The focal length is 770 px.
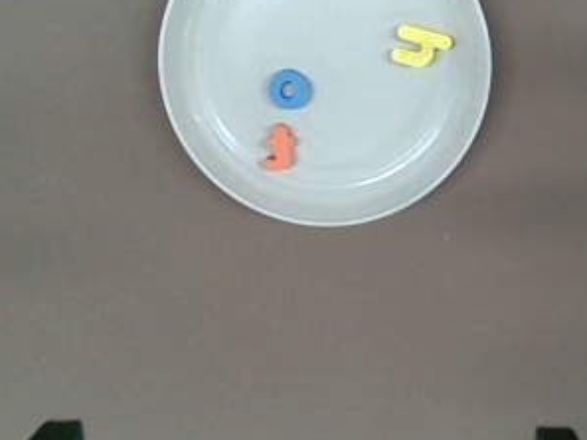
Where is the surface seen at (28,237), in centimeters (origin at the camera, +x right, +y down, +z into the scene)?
(-17.9, 1.1, 54.3)

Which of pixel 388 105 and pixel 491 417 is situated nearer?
pixel 388 105

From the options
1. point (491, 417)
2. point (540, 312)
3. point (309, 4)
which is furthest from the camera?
point (491, 417)

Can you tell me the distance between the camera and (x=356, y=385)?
56.1cm

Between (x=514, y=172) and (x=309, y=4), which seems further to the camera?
(x=514, y=172)

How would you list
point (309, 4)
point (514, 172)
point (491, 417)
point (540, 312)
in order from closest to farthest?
point (309, 4), point (514, 172), point (540, 312), point (491, 417)

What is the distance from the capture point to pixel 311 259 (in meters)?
0.526

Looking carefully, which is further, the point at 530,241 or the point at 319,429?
the point at 319,429

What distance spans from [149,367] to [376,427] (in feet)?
0.562

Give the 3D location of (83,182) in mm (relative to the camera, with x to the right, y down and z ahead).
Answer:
(-138, -26, 522)

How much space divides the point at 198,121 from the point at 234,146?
0.092ft

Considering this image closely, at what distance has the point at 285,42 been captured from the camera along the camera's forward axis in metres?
0.464

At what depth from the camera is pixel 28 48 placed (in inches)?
19.32

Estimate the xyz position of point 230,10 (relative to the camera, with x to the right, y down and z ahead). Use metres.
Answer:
(-0.037, -0.126, 0.457)

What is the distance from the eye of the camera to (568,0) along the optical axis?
44.0 centimetres

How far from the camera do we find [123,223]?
0.531 m

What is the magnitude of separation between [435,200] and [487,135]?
2.16 inches

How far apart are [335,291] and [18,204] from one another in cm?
22.1

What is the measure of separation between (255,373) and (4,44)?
28.0 cm

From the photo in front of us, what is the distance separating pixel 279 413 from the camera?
0.577 meters

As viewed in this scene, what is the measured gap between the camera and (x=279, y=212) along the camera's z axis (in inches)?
19.48

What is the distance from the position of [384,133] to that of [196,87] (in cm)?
12.0

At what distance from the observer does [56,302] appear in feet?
1.841
